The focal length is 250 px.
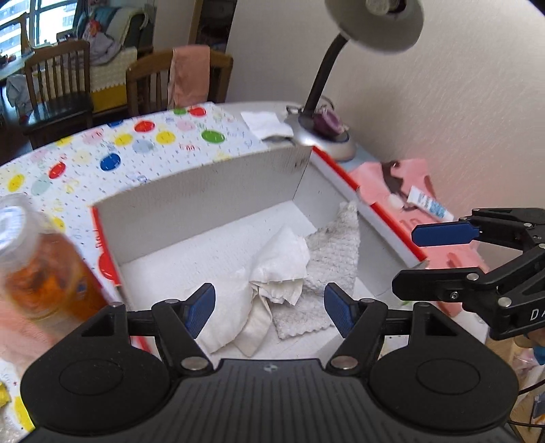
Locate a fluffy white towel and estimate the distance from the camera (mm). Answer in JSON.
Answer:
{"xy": [337, 252], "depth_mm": 268}

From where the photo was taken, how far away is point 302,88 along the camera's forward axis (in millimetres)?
724

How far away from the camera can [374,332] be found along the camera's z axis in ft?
0.235

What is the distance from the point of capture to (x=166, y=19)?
1277 mm

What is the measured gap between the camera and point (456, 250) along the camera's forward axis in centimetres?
43.4

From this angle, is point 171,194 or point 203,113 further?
point 203,113

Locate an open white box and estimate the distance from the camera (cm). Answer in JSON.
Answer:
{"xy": [211, 208], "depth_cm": 29.9}

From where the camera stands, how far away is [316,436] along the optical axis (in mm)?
36

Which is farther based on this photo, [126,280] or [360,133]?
[360,133]

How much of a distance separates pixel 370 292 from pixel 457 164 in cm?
41.5

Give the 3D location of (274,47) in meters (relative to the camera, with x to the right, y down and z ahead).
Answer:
(0.012, -0.615, 0.727)

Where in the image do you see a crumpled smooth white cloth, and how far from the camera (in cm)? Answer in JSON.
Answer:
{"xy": [276, 262], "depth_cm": 24.1}

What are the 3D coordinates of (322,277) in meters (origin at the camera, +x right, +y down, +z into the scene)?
(0.055, 0.054, 0.262)

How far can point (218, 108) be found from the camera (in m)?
0.541

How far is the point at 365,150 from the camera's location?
61.0 cm

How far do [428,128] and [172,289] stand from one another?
24.52 inches

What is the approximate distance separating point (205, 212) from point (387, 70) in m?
0.568

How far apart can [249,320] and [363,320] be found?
167mm

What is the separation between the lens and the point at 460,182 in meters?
0.484

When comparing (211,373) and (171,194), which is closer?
(211,373)
